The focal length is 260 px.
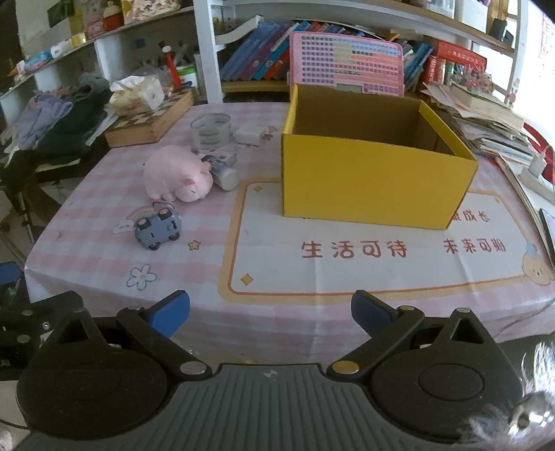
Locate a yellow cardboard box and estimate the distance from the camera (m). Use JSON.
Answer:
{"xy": [374, 180], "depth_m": 0.274}

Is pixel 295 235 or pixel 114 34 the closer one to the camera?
pixel 295 235

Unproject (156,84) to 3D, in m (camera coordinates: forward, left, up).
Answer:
(0.540, 0.282, 0.373)

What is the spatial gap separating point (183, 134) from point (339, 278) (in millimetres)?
463

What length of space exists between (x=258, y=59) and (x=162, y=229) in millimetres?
609

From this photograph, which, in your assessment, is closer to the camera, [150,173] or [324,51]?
[150,173]

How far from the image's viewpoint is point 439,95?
0.511 m

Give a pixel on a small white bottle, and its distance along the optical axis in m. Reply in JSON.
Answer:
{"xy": [221, 171], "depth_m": 0.366}

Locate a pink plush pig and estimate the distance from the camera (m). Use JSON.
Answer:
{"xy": [178, 179], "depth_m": 0.330}

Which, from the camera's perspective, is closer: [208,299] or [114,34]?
[208,299]

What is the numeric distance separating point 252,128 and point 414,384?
0.488 meters

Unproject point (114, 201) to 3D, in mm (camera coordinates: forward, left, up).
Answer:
(385, 260, 51)

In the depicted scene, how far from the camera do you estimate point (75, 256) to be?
1.003 ft

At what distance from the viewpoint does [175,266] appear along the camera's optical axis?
0.954 feet

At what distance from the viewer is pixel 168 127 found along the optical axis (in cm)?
55.7

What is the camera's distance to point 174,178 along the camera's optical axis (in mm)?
330

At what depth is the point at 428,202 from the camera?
0.280 meters

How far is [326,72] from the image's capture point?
22.81 inches

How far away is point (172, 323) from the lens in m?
0.103

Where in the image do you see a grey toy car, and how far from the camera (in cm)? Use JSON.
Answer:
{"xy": [158, 228], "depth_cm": 29.9}

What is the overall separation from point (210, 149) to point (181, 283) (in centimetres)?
29.4
